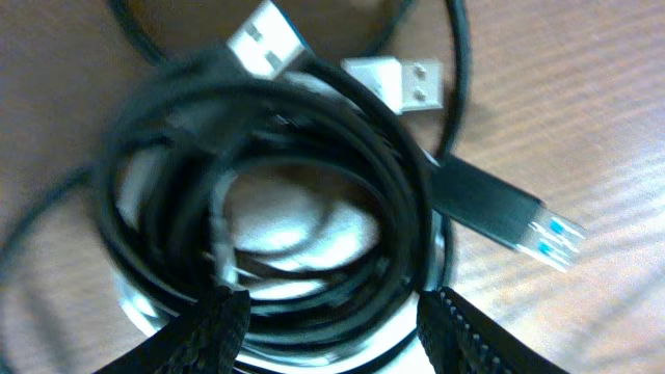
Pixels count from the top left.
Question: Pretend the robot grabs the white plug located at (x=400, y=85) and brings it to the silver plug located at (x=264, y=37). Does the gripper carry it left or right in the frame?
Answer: left

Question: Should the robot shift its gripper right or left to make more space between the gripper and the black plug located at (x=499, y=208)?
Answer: left

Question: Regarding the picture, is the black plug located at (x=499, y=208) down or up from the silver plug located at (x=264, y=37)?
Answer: down

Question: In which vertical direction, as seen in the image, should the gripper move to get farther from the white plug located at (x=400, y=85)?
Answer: down

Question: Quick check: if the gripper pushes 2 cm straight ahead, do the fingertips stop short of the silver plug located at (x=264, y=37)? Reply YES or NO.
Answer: YES

